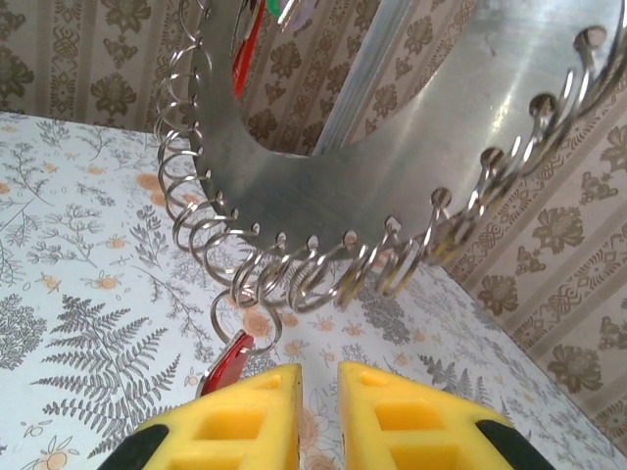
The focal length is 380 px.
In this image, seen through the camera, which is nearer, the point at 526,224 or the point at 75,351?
the point at 75,351

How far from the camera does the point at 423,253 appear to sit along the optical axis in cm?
7.5

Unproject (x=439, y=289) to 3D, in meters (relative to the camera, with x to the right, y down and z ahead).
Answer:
(0.192, 0.085, 0.596)

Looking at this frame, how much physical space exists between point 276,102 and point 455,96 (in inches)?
30.04

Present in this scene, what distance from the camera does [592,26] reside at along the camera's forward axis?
6.0 cm

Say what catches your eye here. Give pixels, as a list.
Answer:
- red key (227, 364)
- keyring (411, 166)

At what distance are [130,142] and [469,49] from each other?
1.936 ft

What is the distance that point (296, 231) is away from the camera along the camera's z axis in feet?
0.33

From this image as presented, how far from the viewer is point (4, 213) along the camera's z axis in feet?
1.21

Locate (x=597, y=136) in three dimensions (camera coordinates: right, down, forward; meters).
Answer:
(0.381, -0.133, 0.513)

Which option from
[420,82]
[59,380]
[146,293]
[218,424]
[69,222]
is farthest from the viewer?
[420,82]

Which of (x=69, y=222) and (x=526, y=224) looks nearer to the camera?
(x=69, y=222)

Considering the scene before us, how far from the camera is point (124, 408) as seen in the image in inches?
10.77

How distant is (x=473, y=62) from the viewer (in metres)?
0.07

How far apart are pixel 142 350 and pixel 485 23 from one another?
33.0 centimetres

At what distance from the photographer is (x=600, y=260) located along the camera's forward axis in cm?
50.9

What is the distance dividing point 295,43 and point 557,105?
2.463ft

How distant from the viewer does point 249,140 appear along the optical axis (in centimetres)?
11.7
